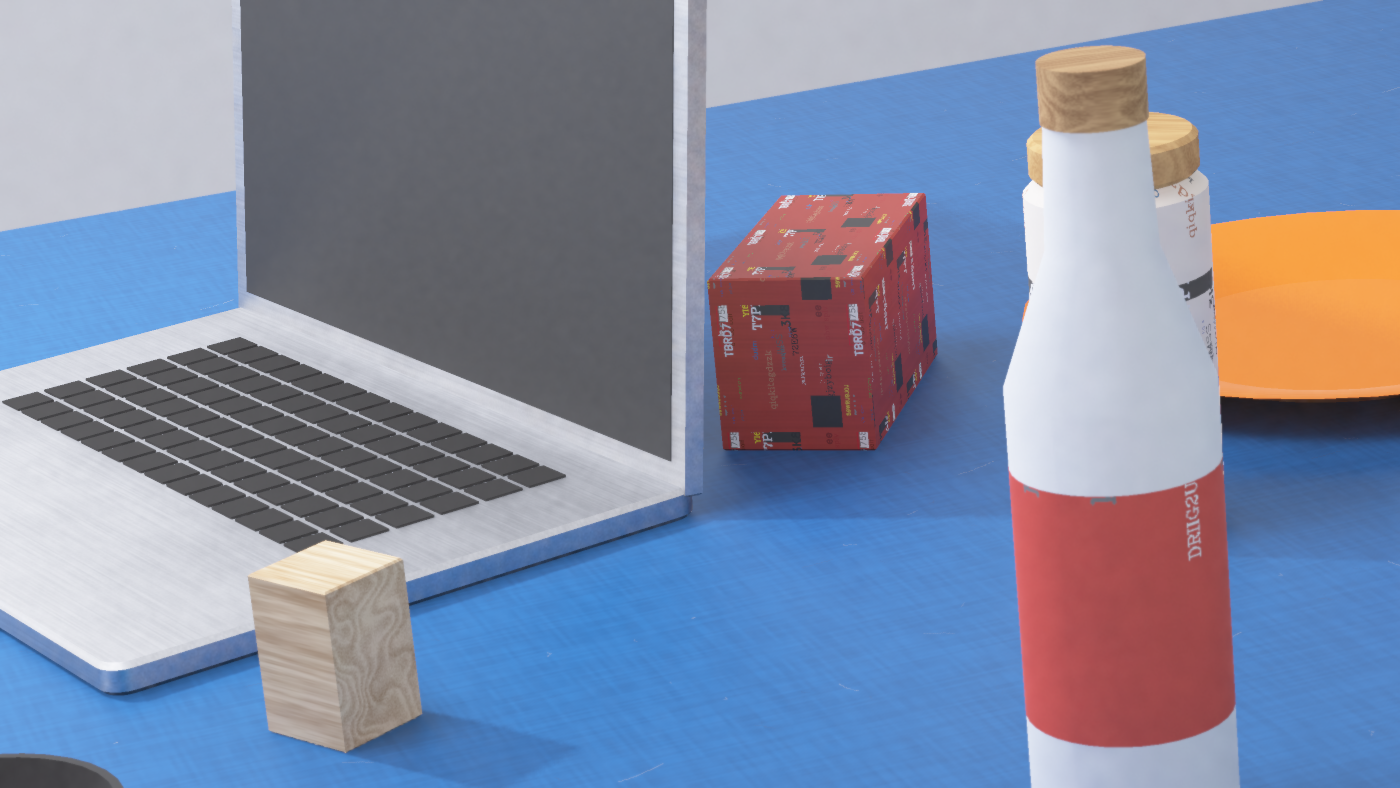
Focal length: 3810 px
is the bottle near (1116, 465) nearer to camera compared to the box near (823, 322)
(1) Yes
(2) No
1
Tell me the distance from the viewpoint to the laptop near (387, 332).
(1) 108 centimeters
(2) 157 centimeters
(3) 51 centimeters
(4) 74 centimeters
2
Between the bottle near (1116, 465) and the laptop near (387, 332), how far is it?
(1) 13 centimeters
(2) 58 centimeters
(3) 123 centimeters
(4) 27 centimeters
2
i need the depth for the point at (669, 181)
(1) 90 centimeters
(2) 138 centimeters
2
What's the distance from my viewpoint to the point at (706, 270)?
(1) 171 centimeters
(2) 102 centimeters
1
